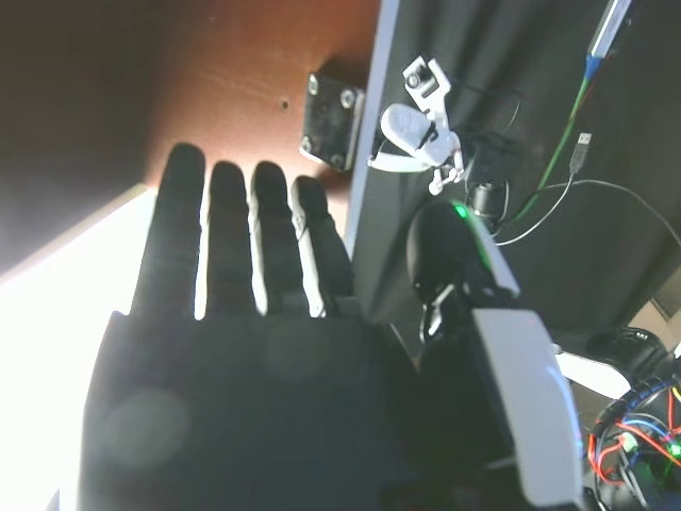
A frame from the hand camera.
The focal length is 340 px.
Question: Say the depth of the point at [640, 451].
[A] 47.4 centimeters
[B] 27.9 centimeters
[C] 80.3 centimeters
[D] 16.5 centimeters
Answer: B

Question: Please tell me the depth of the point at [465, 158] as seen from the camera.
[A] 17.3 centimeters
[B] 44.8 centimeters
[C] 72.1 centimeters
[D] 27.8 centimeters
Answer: B

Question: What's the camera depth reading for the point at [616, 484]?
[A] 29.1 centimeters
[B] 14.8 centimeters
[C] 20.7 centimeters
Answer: A

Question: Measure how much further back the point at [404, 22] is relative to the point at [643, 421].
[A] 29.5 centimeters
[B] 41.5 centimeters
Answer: B

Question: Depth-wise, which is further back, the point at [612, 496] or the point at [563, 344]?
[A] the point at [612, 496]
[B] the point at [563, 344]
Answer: B

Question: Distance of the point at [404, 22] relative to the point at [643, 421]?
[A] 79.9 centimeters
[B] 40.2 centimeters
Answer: A

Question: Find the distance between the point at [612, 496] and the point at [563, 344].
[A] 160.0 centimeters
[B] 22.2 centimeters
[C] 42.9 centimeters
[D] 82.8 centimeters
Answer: B

